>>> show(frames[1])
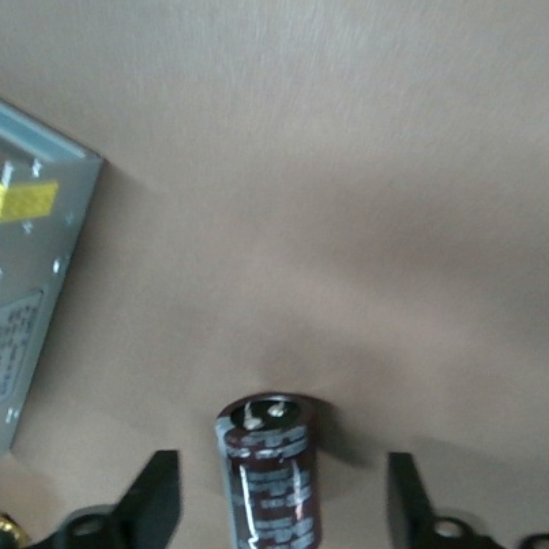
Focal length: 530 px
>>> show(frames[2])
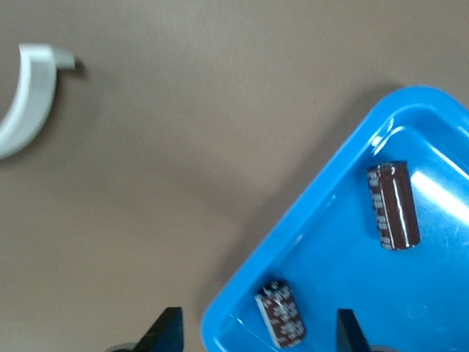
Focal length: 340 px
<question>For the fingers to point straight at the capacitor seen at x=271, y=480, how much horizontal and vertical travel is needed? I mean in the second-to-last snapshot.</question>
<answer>2 millimeters to the left and 12 millimeters up to line up with the capacitor seen at x=271, y=480.</answer>
